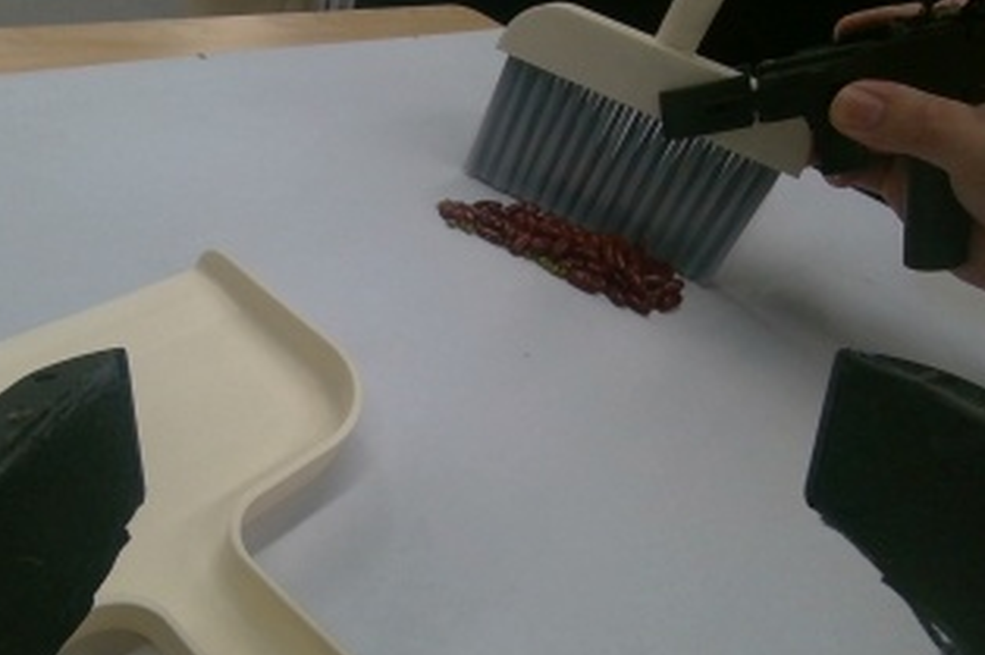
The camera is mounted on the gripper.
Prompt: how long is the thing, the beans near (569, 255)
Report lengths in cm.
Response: 11.5 centimeters.

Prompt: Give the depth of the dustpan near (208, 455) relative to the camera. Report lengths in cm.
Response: 20.8 centimeters.

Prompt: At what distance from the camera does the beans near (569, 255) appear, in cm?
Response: 34.4 centimeters.

